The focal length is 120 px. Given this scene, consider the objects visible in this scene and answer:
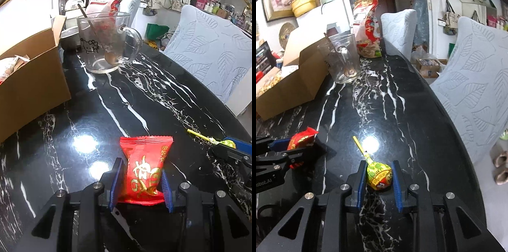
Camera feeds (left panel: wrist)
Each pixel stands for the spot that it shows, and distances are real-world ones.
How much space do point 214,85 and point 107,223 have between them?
1.896 ft

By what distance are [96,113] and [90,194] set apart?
0.112 metres

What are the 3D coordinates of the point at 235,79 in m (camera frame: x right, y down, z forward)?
(0.447, -0.201, 0.340)

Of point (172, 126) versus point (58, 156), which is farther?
point (172, 126)

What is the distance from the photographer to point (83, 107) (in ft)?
0.552

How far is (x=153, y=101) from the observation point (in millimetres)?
179

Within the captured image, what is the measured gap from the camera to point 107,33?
0.462 ft

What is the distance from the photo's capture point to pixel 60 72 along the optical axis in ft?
0.434

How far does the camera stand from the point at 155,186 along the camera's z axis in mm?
94

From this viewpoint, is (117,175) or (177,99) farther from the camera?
(177,99)

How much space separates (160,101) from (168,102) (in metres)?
0.013

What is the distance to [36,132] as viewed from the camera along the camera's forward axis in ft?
0.469

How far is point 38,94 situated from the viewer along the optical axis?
130mm

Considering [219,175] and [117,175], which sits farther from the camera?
[219,175]

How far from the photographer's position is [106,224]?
0.305ft

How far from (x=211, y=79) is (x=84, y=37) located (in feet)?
1.676

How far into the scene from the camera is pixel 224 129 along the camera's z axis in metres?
0.159

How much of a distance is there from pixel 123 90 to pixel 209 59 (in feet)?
1.566

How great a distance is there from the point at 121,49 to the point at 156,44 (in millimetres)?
2030

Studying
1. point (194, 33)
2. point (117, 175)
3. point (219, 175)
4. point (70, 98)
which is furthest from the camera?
point (194, 33)

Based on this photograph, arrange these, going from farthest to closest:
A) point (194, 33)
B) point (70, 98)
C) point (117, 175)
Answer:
point (194, 33)
point (70, 98)
point (117, 175)

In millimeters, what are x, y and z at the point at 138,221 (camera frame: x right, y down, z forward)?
(9, 94, 95)

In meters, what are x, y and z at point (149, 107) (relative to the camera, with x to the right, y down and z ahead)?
(0.033, -0.027, 0.172)
